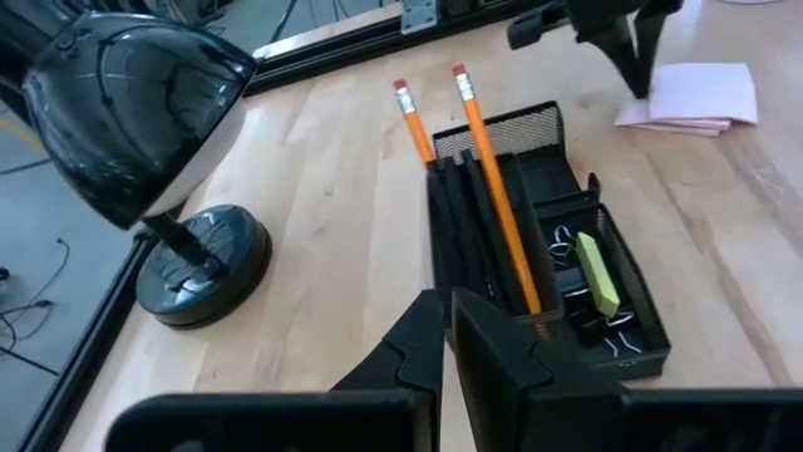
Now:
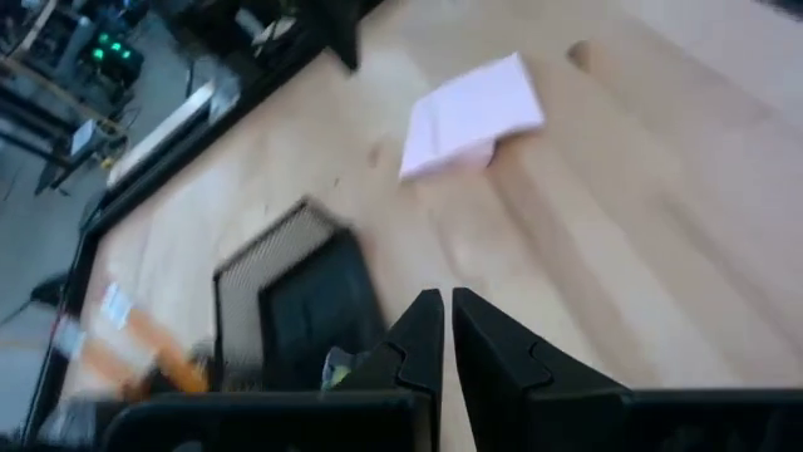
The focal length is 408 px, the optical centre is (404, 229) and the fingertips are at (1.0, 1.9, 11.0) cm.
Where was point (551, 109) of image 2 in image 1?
[777, 114]
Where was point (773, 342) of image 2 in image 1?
out of view
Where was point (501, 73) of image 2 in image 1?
[734, 72]
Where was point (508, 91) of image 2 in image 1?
[736, 88]
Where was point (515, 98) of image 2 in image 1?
[740, 95]
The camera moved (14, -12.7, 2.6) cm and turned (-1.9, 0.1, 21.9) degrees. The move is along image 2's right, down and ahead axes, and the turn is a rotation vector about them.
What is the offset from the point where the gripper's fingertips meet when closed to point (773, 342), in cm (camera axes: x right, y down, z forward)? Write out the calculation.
Same point in image 1: out of view, so can't triangulate
Depth ≈ 16.9 cm
Right of the camera ≈ 15.5 cm
Down from the camera ≈ 4.7 cm
From the fingertips = (right, down, depth) - fingertips = (15.5, 4.7, 16.9) - (1.0, 1.9, 11.0) = (14.5, 2.8, 5.9) cm
Between the fingers? no
